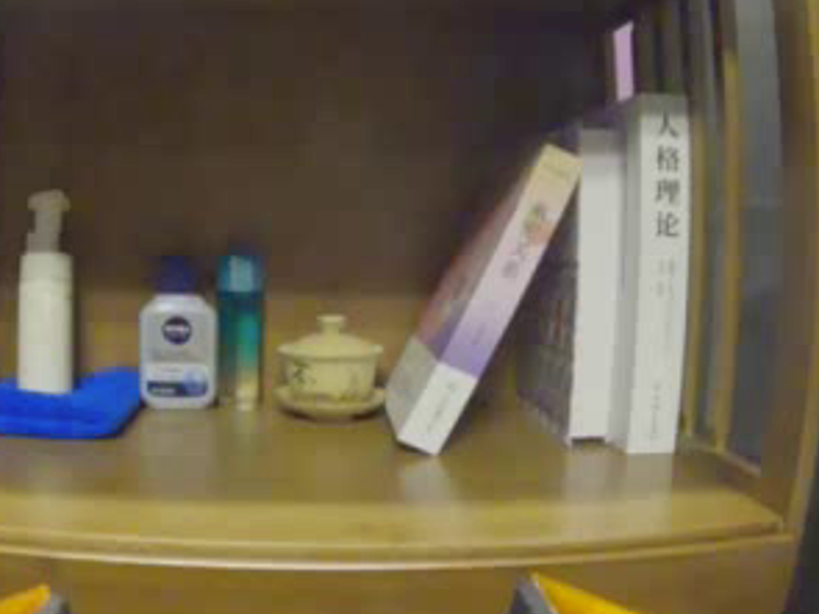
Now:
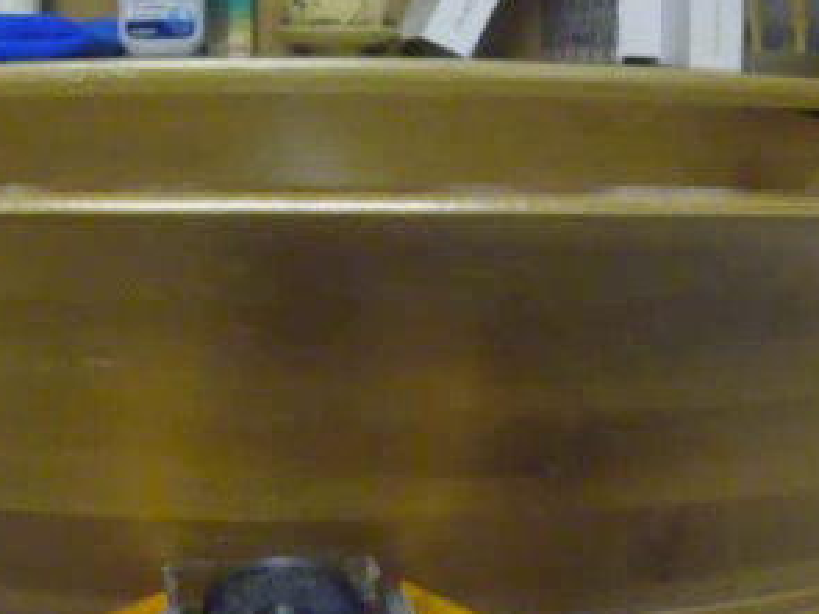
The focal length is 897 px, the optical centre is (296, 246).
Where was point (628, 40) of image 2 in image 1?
[579, 424]
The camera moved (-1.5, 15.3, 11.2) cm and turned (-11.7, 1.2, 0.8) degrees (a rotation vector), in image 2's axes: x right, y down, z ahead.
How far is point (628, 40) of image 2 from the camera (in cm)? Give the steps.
Match in image 1: (579, 424)
Lens distortion: too large to triangulate
Estimated depth ≈ 49.2 cm
